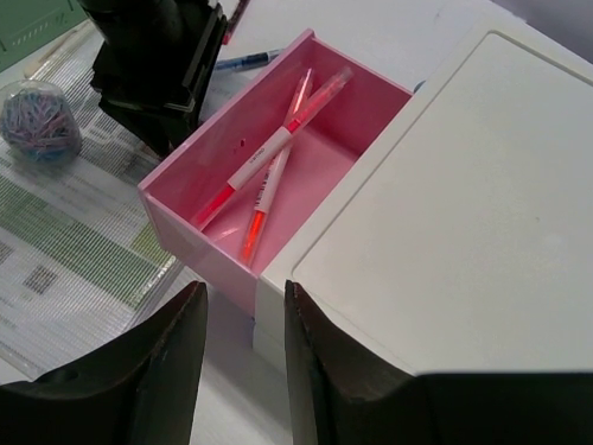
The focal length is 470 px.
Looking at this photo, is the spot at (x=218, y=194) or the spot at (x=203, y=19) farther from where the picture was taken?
The spot at (x=203, y=19)

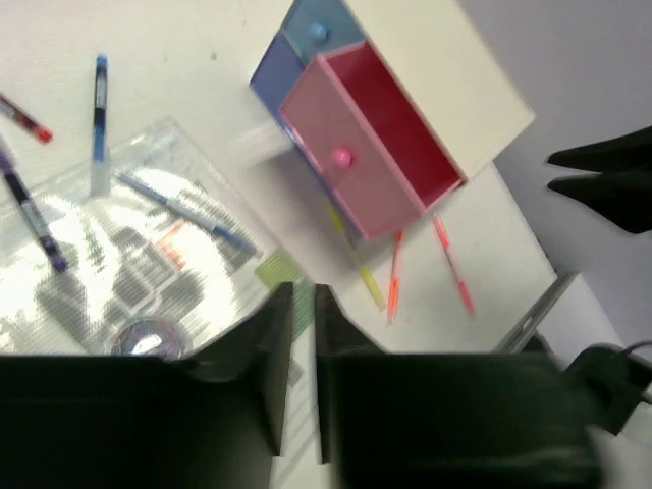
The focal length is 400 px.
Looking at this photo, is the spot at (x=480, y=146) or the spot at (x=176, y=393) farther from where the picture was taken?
The spot at (x=480, y=146)

